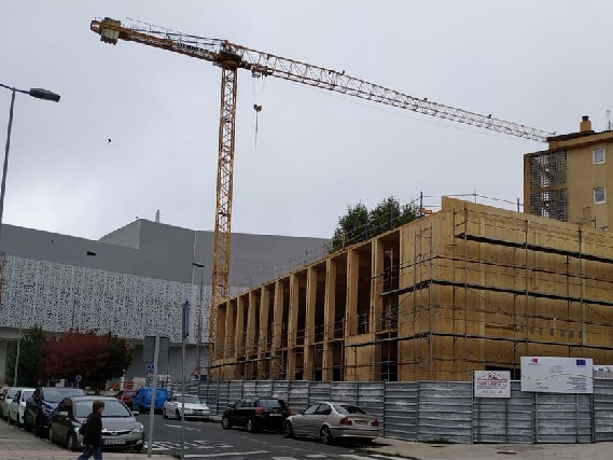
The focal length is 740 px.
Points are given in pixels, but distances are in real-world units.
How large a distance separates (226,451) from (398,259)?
17246 millimetres

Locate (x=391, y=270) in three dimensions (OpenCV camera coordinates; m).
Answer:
(3.68, 1.77, 32.04)

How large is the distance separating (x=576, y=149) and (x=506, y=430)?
31933 mm

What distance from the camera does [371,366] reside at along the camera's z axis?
32.7 meters

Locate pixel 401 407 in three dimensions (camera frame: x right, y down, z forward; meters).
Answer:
(3.36, 6.30, 26.26)

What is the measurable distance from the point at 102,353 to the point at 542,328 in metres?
46.0

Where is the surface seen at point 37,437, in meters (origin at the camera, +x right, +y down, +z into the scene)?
(-8.61, 6.65, 23.90)

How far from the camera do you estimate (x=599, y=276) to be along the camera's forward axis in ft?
111

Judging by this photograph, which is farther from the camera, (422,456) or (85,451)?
(422,456)

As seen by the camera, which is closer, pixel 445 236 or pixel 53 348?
pixel 445 236

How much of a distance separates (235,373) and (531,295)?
1136 inches

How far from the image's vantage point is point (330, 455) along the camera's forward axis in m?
20.4

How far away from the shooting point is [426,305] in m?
29.6

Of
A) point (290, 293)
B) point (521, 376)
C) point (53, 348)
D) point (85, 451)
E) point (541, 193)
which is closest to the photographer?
point (85, 451)

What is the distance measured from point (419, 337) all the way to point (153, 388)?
13.4 metres

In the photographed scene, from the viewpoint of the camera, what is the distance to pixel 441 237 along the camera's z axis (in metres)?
29.6

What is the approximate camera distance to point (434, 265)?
95.9 feet

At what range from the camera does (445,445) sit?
23.7m

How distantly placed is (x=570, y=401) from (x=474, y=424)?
3417 mm

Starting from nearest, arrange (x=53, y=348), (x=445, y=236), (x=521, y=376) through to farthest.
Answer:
(x=521, y=376) < (x=445, y=236) < (x=53, y=348)

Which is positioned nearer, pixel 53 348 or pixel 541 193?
pixel 541 193

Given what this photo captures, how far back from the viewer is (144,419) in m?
37.4

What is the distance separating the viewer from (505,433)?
79.3 feet
